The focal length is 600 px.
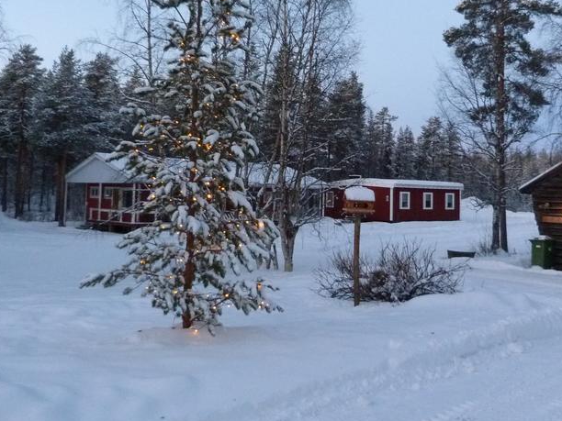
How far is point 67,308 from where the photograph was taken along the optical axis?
9.96m

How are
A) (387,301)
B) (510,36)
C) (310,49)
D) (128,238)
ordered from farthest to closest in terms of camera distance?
1. (510,36)
2. (310,49)
3. (387,301)
4. (128,238)

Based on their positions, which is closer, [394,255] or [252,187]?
[394,255]

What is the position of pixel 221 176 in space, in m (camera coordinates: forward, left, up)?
(6.95, 0.67, 0.39)

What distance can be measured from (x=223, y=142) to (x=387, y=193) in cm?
3387

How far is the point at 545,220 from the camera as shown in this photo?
18612mm

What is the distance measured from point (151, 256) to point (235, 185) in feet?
4.12

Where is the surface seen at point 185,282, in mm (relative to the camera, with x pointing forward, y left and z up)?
(7133, 1090, -821)

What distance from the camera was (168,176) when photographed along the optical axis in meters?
6.79

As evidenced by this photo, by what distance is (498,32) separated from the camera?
22894 mm

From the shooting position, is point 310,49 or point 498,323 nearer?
point 498,323

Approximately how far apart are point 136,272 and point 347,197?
451 cm

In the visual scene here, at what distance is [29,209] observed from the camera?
5044 cm

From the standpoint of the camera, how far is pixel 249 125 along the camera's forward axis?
7.90 meters

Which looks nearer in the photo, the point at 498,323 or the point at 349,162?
the point at 498,323

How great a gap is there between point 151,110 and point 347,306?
197 inches

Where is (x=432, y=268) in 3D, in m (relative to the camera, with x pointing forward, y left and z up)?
(11.83, -2.98, -1.14)

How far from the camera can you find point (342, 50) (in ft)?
52.9

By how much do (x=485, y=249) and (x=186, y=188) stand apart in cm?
1804

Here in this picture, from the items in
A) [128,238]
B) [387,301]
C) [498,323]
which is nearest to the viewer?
[128,238]

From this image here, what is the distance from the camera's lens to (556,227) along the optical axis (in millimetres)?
18372

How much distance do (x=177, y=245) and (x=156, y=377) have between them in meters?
1.85

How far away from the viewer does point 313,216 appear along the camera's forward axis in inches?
663
